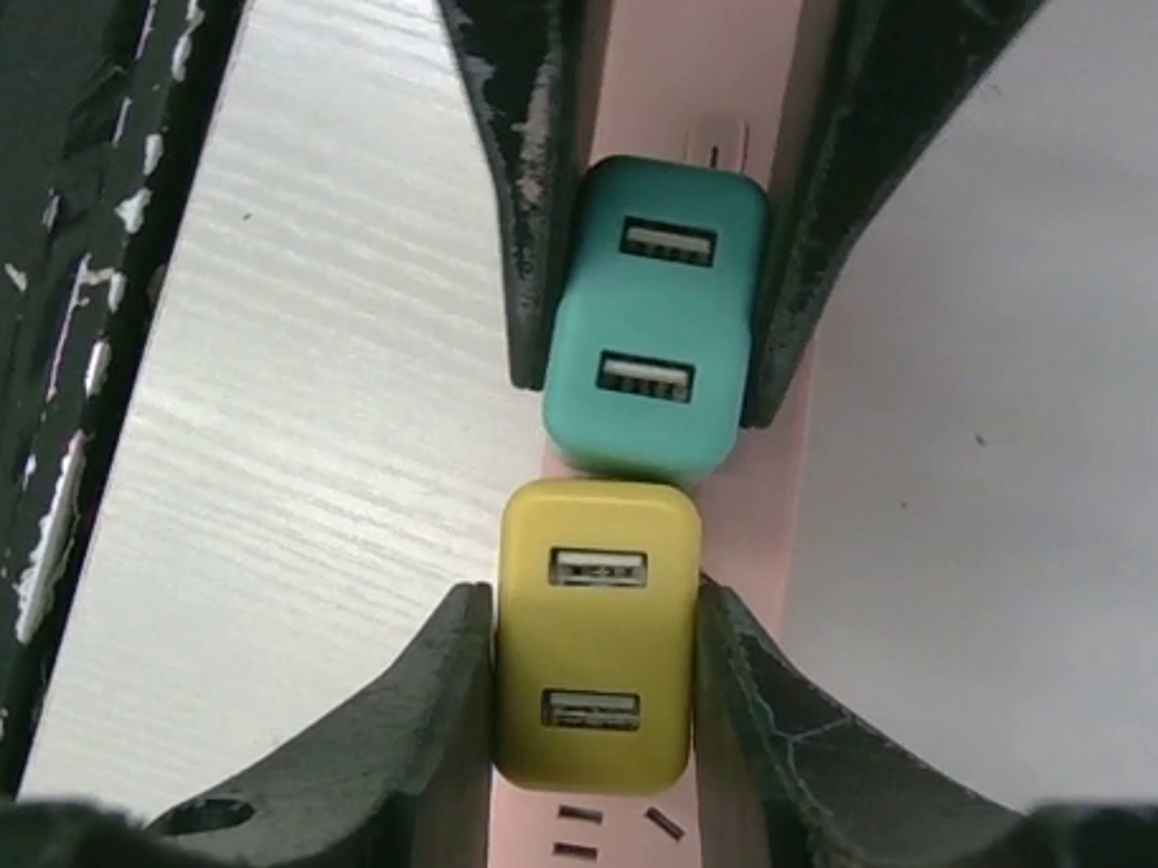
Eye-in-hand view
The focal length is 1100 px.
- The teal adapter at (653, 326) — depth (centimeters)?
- 14.2 centimeters
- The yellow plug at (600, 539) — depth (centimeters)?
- 13.9 centimeters
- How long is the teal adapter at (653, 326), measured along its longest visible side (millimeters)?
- 41 millimeters
